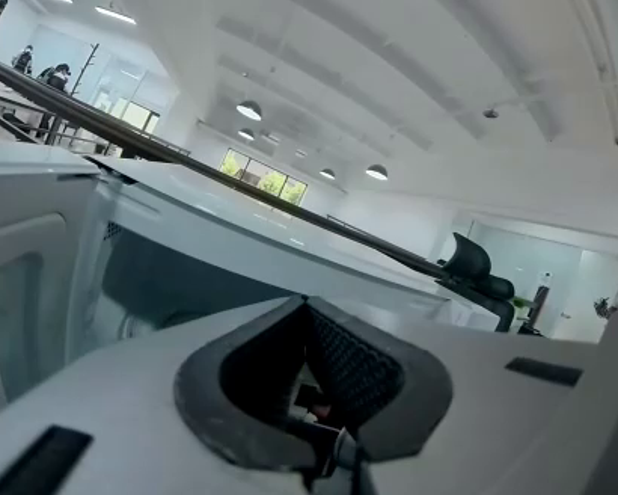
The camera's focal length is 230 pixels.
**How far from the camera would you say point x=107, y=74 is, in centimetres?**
291.6 cm

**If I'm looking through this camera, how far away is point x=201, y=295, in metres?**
0.359 m

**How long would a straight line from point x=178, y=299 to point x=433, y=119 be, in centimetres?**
485.9 cm

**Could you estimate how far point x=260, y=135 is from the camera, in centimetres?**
518.0 cm

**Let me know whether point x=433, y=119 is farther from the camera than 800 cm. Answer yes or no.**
no

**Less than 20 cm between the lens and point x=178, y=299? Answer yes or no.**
no

